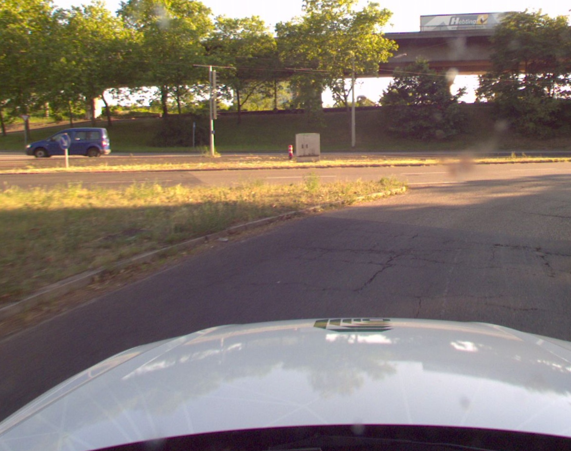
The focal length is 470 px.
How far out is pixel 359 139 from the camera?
5083cm

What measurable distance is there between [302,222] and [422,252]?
281 centimetres

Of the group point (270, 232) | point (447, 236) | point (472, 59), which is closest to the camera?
point (447, 236)

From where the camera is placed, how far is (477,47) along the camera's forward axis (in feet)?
195

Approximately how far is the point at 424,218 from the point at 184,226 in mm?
4566

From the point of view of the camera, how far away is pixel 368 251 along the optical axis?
6.66 meters

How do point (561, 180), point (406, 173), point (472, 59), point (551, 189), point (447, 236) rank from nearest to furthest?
point (447, 236) → point (551, 189) → point (561, 180) → point (406, 173) → point (472, 59)

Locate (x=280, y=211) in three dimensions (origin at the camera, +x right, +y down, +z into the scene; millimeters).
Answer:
(-44, -293, 9461)

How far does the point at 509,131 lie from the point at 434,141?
946cm

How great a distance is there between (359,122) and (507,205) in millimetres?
47878

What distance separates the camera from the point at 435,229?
26.3 ft

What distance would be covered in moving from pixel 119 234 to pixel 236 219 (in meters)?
2.14

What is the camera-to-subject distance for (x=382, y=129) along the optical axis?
176 ft

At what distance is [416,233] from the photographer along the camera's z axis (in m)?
7.67

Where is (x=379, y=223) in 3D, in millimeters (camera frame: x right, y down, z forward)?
(1762, -42, 8564)

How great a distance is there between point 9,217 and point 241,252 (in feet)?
13.2

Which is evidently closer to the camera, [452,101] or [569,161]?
[569,161]

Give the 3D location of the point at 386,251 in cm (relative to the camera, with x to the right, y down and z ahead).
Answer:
(146, 36, 667)

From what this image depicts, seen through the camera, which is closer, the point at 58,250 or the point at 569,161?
the point at 58,250

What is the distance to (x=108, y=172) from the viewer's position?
1905cm

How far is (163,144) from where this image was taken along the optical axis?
4711 centimetres

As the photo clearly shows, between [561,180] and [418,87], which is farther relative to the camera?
[418,87]

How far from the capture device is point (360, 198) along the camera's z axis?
38.1ft
